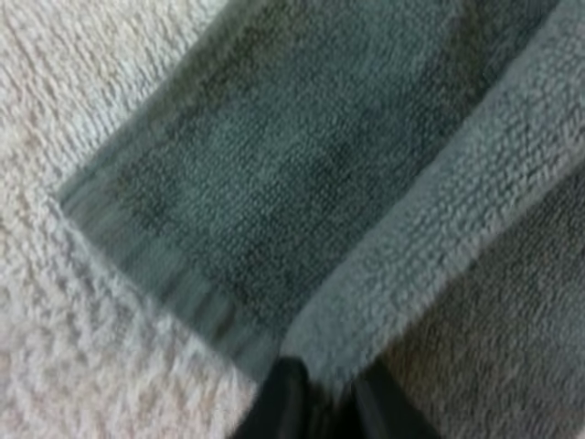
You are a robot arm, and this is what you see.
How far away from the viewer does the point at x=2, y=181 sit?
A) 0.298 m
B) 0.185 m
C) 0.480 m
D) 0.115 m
D

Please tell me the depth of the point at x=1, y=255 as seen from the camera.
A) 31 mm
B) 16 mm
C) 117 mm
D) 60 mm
C

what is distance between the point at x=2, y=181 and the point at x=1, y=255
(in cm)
1.5 cm

